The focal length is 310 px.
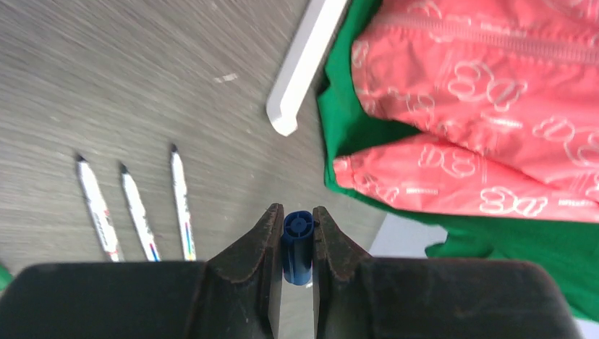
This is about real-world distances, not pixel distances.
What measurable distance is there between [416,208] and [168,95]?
0.35 metres

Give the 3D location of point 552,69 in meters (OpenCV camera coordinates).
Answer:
(0.236, -0.094, 0.289)

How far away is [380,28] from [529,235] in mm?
335

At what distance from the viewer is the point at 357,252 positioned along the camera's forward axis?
84mm

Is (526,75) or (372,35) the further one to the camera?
(372,35)

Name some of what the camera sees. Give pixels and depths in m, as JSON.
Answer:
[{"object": "blue pen cap", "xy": [296, 245], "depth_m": 0.122}]

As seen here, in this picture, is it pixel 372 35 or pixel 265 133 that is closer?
pixel 265 133

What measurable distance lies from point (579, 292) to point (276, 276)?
1.522ft

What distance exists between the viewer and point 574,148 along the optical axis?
1.023 ft

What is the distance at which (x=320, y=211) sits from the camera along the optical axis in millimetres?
128

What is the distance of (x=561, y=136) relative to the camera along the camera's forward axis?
31.6 centimetres

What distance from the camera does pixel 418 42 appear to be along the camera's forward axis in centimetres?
34.0

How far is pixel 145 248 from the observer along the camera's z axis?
0.867 ft

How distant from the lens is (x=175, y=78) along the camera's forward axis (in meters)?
0.23

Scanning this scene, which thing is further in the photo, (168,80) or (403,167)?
(403,167)

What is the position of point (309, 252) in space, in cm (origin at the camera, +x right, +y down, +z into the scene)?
(0.4, 3.4, 12.7)

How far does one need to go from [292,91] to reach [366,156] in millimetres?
170

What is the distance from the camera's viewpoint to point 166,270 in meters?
0.03
